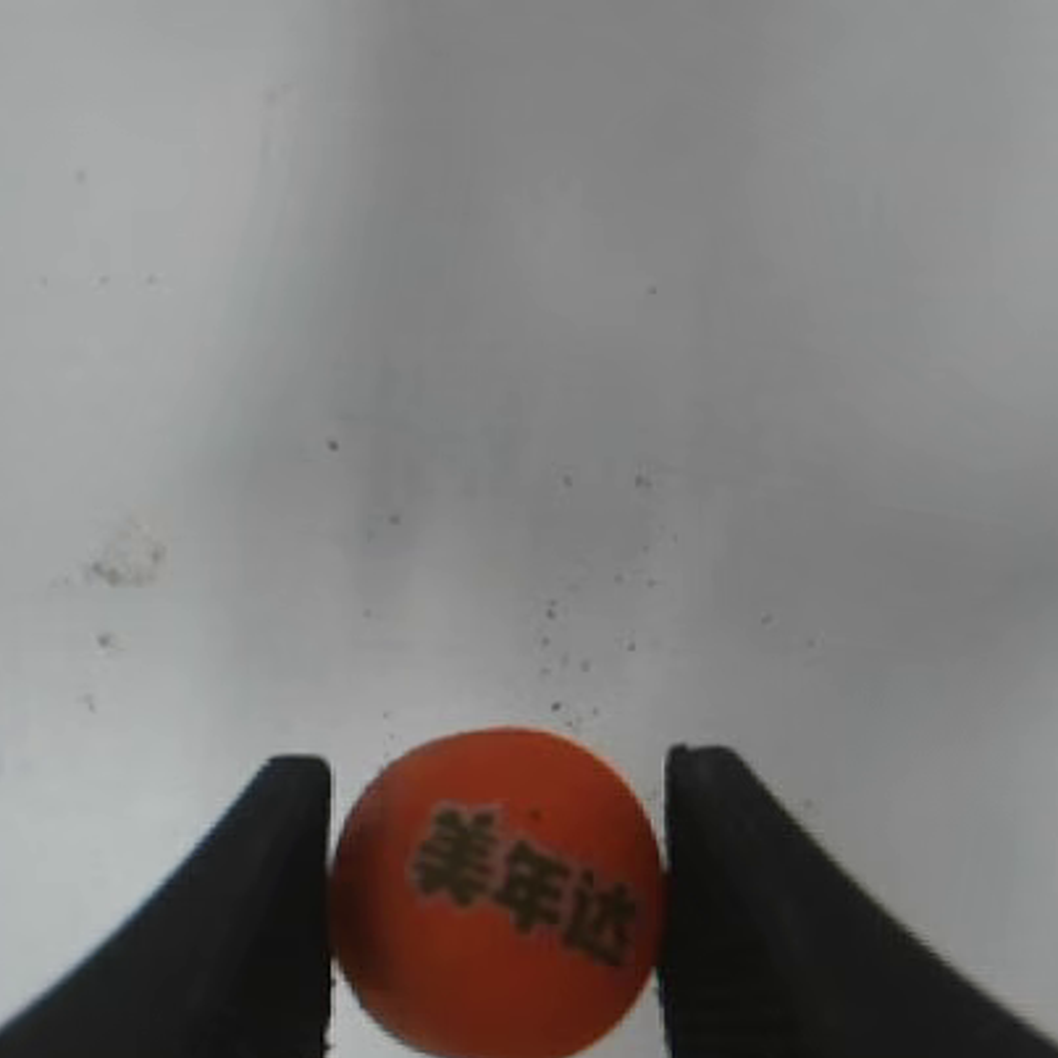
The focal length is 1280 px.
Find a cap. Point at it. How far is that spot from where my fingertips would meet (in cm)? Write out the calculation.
Where the fingertips would meet: at (505, 859), depth ~ 12.1 cm
Cap: at (497, 896), depth ~ 10.4 cm
Forward = object depth - fingertip depth = 10.4 - 12.1 = -1.7 cm
Right of the fingertips ~ 0.0 cm
Down from the fingertips ~ -0.1 cm
Total distance = sqrt(forward**2 + right**2 + down**2) = sqrt((-1.7)**2 + 0.0**2 + (-0.1)**2) = 1.7 cm
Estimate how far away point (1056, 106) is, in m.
0.137
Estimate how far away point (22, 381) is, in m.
0.140
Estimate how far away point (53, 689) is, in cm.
14.9
